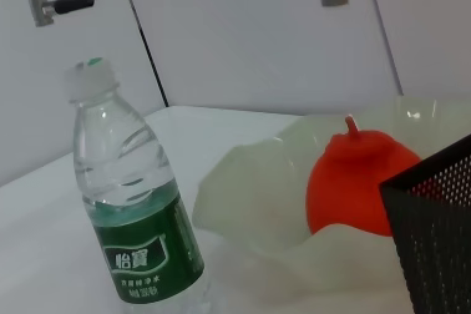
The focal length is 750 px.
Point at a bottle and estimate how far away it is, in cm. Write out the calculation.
Position in the image: (125, 173)
Edges: (87, 213), (175, 183)
Apparent span = √((175 - 87)² + (213 - 183)²) = 93 px
True span ≈ 5.8 cm
Distance from the camera = focal length · true span / apparent span = 750 · 5.8 / 93 = 46.8 cm
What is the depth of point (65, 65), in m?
0.976
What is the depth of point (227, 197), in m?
0.545
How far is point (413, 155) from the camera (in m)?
0.490
